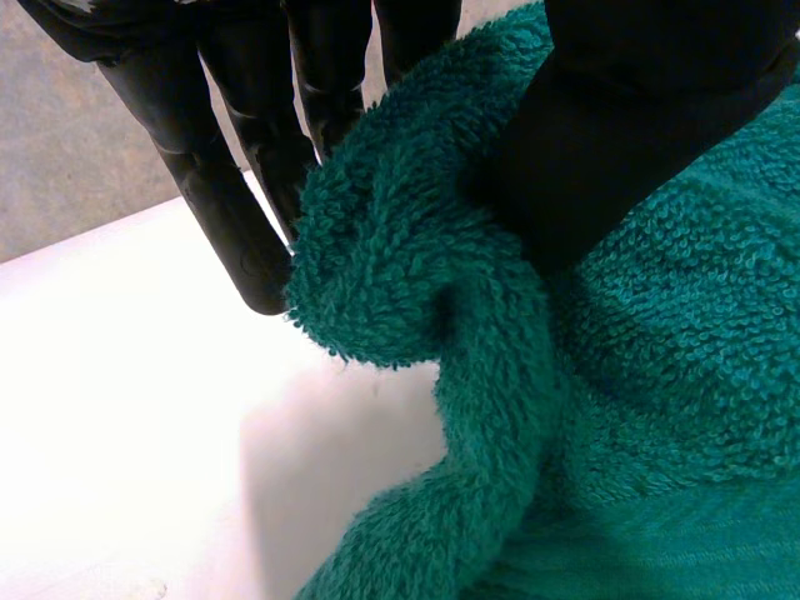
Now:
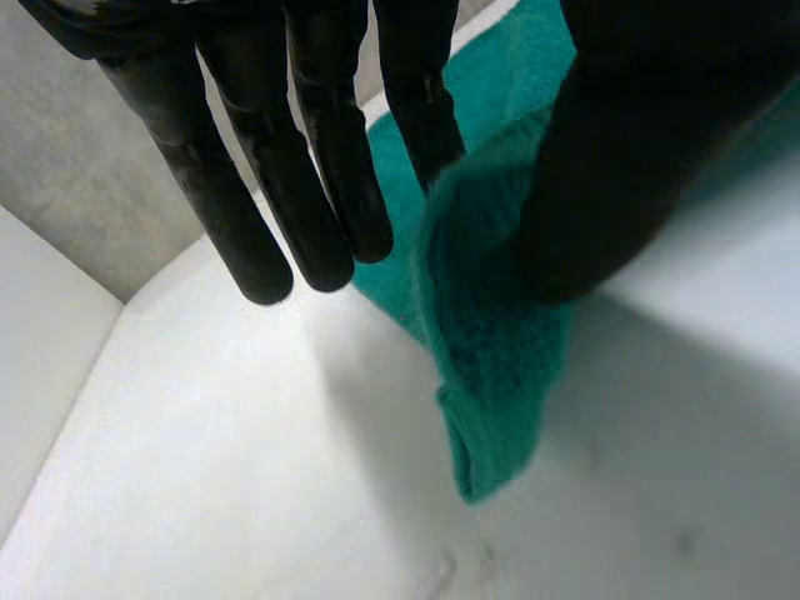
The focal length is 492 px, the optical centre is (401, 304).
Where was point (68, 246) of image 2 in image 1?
out of view
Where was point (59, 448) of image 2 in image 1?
out of view
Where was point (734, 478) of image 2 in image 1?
out of view
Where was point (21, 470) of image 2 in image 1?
out of view
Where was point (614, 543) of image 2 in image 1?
out of view
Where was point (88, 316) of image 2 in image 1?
out of view
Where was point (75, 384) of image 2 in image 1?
out of view
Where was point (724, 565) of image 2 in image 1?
out of view
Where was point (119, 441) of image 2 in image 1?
out of view
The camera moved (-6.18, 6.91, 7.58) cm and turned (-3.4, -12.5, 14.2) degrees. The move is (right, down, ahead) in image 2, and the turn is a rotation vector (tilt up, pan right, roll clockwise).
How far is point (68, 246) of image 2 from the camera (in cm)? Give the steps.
Same point in image 1: out of view, so can't triangulate
Depth ~ 58.4 cm
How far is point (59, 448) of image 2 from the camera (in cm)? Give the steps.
Same point in image 1: out of view, so can't triangulate
Depth ~ 36.7 cm
